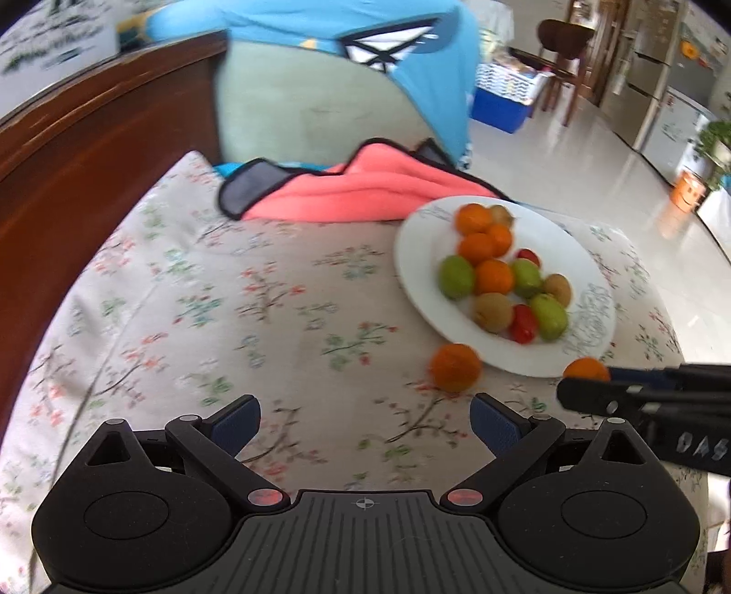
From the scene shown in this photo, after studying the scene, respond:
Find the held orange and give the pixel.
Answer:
(586, 368)

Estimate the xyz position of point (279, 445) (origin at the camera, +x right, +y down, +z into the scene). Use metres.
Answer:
(-0.049, 0.073, 0.177)

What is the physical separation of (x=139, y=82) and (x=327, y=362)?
28.2 centimetres

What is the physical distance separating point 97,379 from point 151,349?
51mm

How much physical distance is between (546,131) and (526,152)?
604 millimetres

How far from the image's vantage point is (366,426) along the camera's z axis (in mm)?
190

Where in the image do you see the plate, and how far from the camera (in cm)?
(415,255), 26.8 cm

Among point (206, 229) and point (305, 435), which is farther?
point (206, 229)

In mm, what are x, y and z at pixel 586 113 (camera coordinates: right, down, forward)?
(2222, -2050, 2464)

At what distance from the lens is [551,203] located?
104.9 centimetres

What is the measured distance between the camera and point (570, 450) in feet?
0.26

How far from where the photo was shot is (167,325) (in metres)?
0.22

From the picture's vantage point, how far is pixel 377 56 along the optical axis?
28.3 cm

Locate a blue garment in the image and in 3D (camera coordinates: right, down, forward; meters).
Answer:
(365,41), at (-0.001, -0.287, 0.272)

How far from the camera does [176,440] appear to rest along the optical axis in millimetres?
79

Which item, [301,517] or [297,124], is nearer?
[301,517]

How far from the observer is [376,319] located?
24.0 centimetres

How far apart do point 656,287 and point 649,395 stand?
0.32 meters

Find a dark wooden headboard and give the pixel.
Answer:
(82, 173)

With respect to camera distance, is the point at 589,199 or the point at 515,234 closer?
the point at 515,234

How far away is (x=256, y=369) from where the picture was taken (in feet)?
0.68
